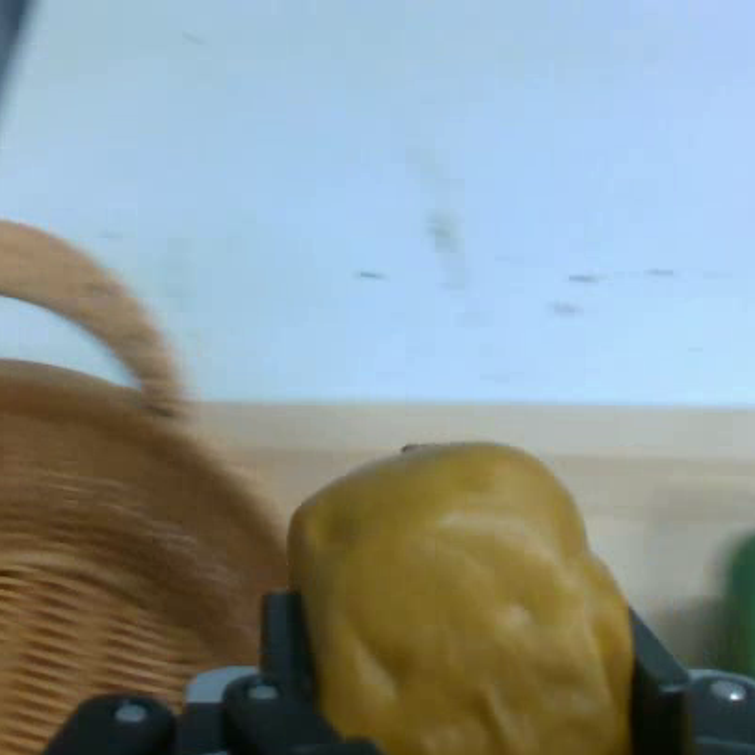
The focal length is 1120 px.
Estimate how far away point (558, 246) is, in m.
0.46
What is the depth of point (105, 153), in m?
0.52
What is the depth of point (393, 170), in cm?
49.1
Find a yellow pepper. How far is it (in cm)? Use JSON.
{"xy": [460, 623], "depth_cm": 14.5}
